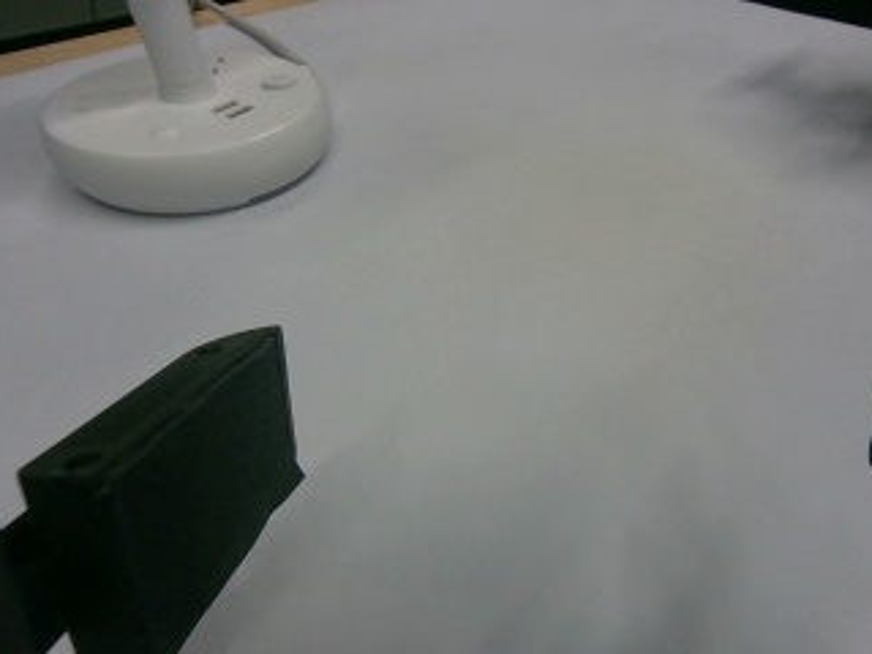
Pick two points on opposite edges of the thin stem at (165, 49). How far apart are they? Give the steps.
True size ~ 2.1 cm
Endpoints: (148, 56), (197, 39)
Apparent size = sqrt((197 - 148)**2 + (56 - 39)**2) = 52 px
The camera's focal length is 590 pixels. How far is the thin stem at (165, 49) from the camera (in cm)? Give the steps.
Depth = focal length * true size / apparent size = 590 * 2.1 / 52 = 23.8 cm
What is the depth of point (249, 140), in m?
0.245
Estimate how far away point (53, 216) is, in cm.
24.6
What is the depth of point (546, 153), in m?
0.310
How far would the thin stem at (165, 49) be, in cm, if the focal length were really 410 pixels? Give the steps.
Depth = focal length * true size / apparent size = 410 * 2.1 / 52 = 16.6 cm
